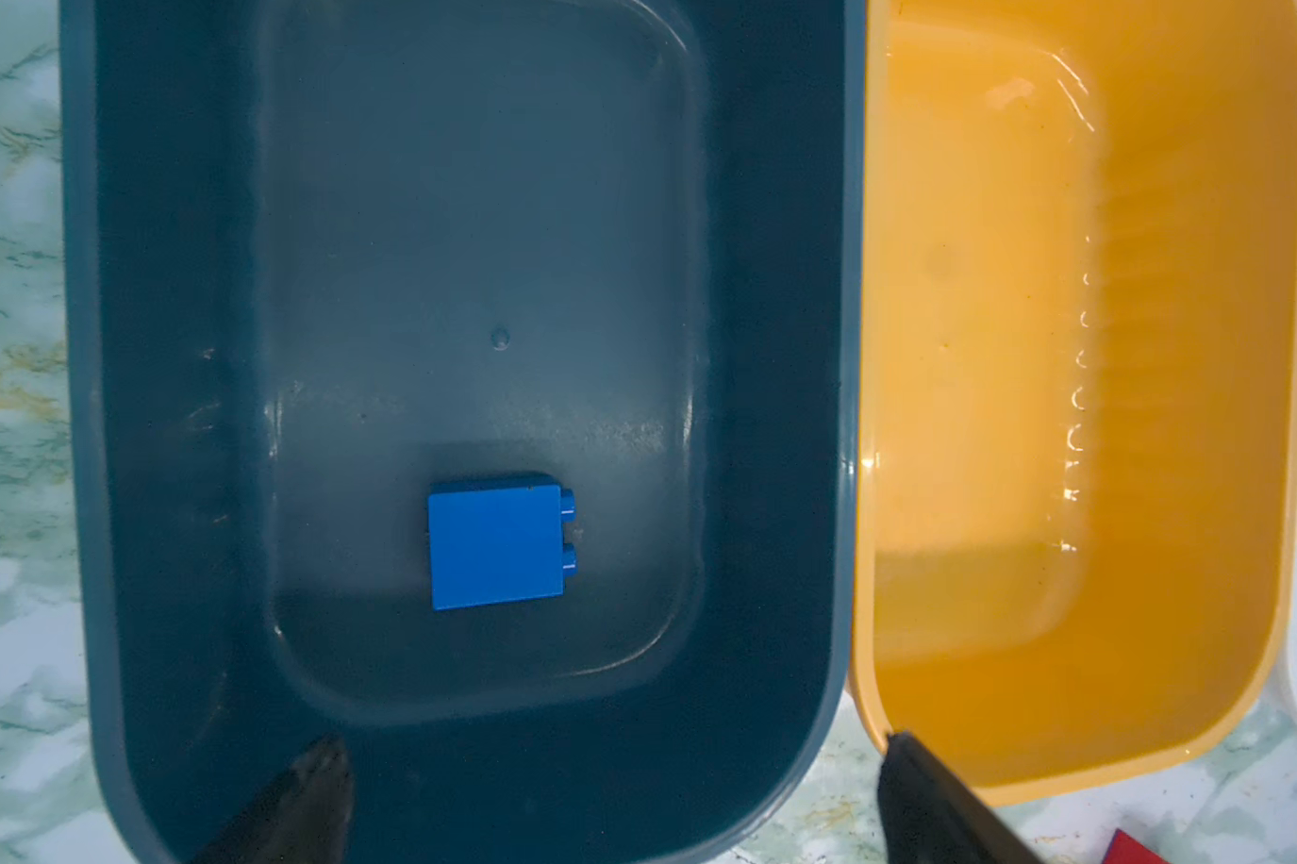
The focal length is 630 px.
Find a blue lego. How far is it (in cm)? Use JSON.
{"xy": [505, 556], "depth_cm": 18.8}
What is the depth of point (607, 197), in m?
0.20
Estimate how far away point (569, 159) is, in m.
0.20
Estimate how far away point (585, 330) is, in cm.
20.5
